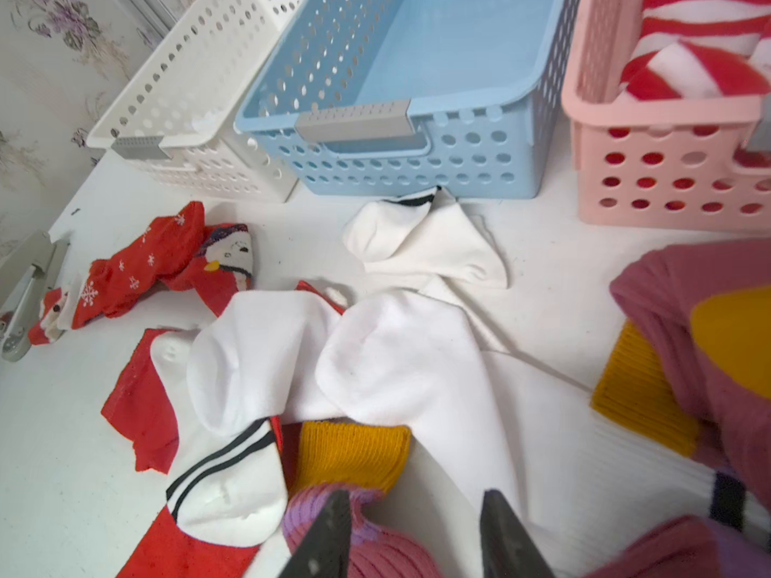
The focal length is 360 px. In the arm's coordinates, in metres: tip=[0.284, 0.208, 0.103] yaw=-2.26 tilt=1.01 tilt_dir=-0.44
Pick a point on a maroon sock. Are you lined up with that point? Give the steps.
Maroon sock: pixel (391, 569)
Where the gripper would land, going straight down: (482, 512)
Offset right in the image ≈ -0.040 m
Offset up in the image ≈ -0.021 m
Image right, in the arm's axes = (cos(yaw), sin(yaw)) = (cos(-2.26), sin(-2.26)) = (-0.636, -0.772)
Image up, in the arm's axes = (-sin(yaw), cos(yaw)) = (0.772, -0.636)
Move = offset right × image right + offset up × image up = -0.040 × (-0.636, -0.772) + (-0.021) × (0.772, -0.636) = (0.009, 0.044) m
Target = tip + move = (0.284, 0.208) + (0.009, 0.044) = (0.293, 0.252) m
Length of the move = √(0.009² + 0.044²) = 0.045 m
Lined up (within 0.02 m)? 0.045 ≥ 0.02, so no
